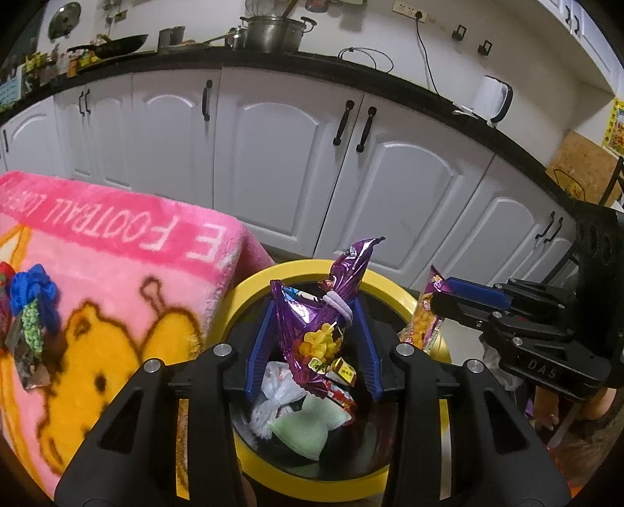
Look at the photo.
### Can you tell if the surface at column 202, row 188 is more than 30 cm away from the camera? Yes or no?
yes

